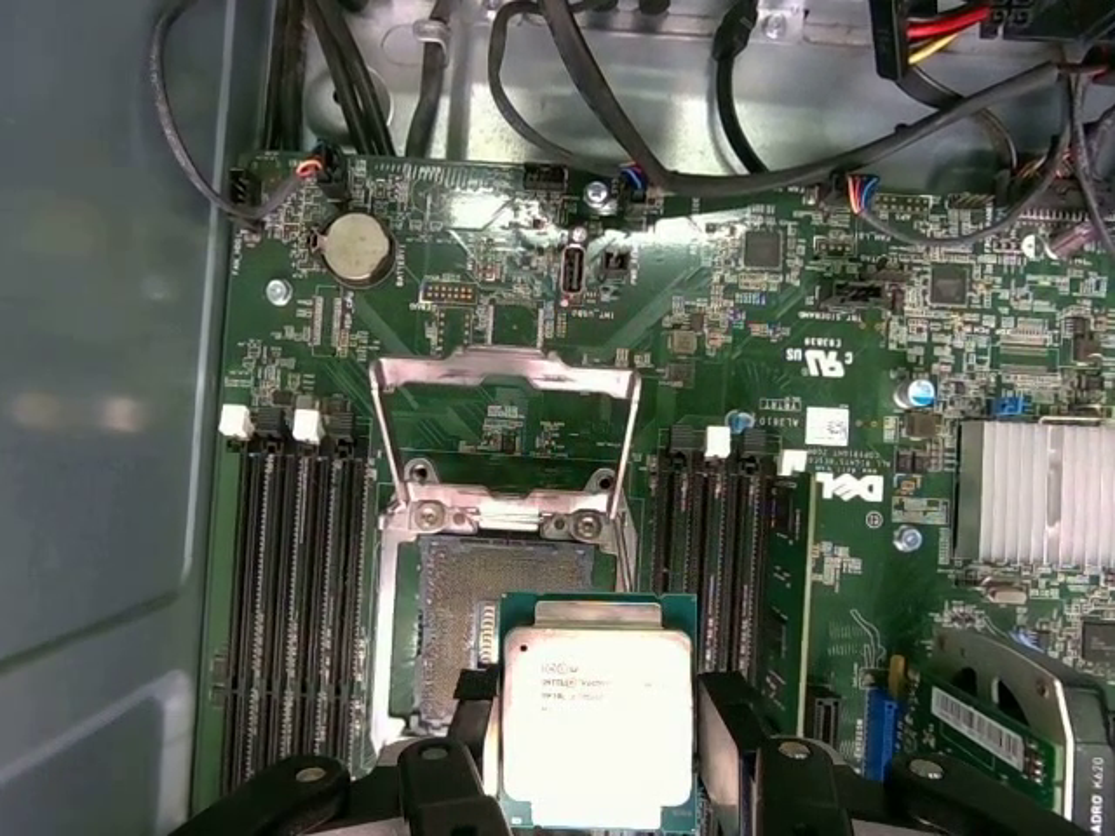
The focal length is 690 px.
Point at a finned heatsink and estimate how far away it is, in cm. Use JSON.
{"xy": [1039, 498], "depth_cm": 19.8}
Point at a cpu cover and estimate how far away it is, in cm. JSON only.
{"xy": [504, 363], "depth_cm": 20.5}
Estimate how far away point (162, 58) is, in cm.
16.9
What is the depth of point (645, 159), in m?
0.185
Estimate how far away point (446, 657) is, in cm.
20.2
